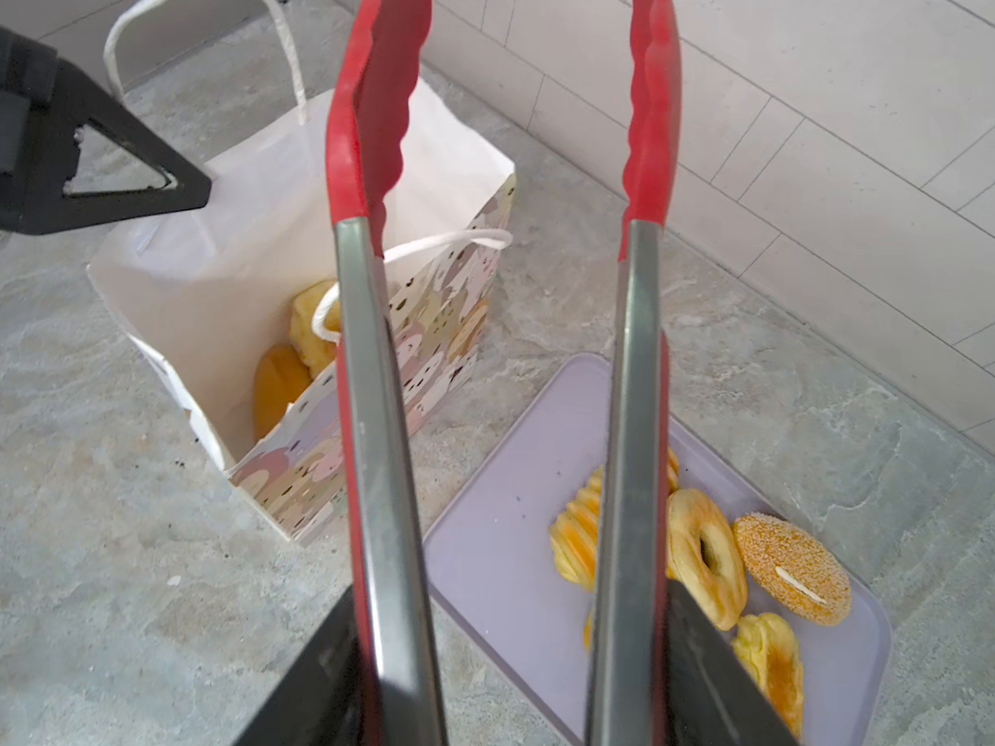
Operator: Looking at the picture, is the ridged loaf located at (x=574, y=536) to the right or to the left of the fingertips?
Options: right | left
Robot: right
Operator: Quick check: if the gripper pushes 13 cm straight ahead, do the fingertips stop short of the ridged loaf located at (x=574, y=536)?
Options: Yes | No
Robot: Yes
